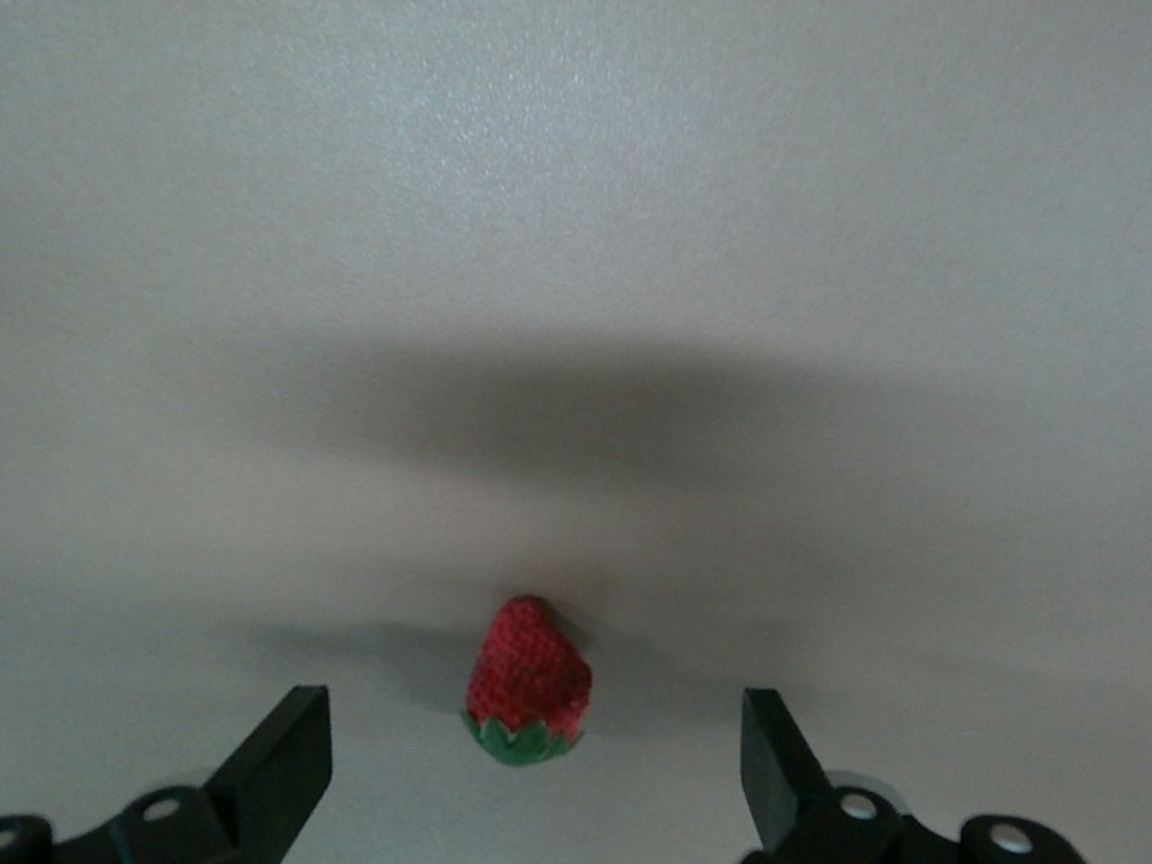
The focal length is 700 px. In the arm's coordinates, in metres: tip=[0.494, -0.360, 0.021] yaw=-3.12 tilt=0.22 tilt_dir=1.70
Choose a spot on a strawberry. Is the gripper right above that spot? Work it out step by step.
Strawberry: at (530, 684)
Spot straight below the gripper: (537, 702)
Gap right in the image ≈ -0.002 m
Gap up in the image ≈ 0.003 m
Image right, in the arm's axes = (cos(yaw), sin(yaw)) = (cos(-3.12), sin(-3.12)) = (-1.000, -0.022)
Image up, in the arm's axes = (-sin(yaw), cos(yaw)) = (0.022, -1.000)
Move = gap right × image right + gap up × image up = -0.002 × (-1.000, -0.022) + 0.003 × (0.022, -1.000) = (0.002, -0.003) m
Goal = tip + move = (0.494, -0.360) + (0.002, -0.003) = (0.496, -0.363) m
Distance to move = √(0.002² + (-0.003)²) = 0.004 m
Lined up (within 0.02 m)? 0.004 < 0.02, so yes
